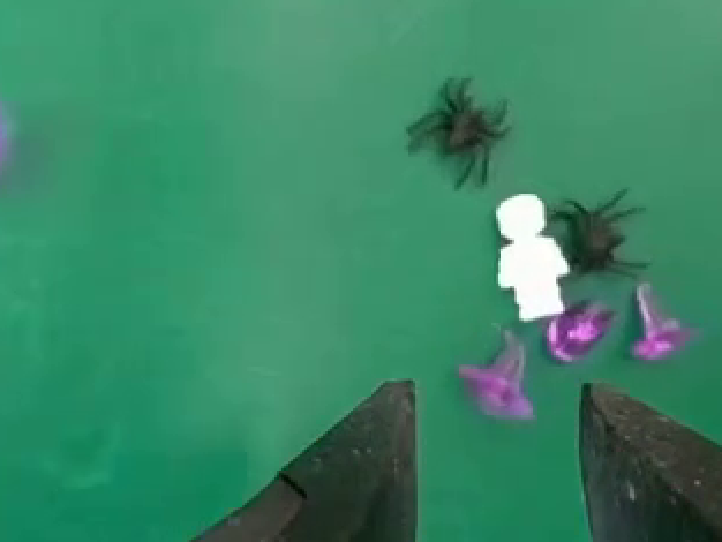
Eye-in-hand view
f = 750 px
(1) How far from the camera would you say the surface at 91,453 is? Measure in millimetres. No need to be exact.
Solution: 177 mm
(2) Can you tell how far the surface at 568,93 is from the camera? Measure in millimetres. No need to be exact.
Solution: 233 mm
(3) From this vantage point, how far off is the surface at 222,446? Measure in millimetres. No need to be exact.
Solution: 185 mm
(4) Guess how far the surface at 35,510 is from the lens. Measure in millimetres. No need to be exact.
Solution: 172 mm
(5) What depth would a depth sensor at the camera report for the surface at 164,77? Measure in millimetres. No need to be exact.
Solution: 200 mm
(6) What's the camera depth reading for the surface at 17,462? Measure in millimetres. No need to be exact.
Solution: 173 mm
